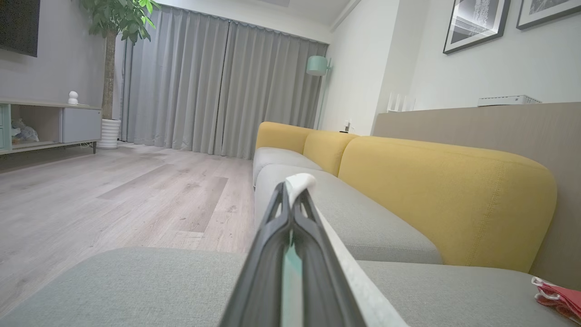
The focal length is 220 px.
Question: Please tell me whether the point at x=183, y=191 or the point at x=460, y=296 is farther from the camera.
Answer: point at x=183, y=191

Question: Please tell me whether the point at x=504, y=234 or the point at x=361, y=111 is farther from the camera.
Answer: point at x=361, y=111

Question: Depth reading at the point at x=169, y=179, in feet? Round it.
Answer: 7

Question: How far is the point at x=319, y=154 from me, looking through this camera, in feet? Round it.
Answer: 7

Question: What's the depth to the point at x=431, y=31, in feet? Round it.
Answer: 6

